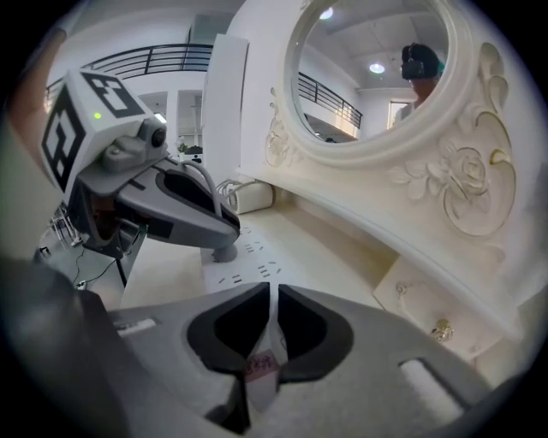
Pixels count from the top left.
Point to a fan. Not in this picture
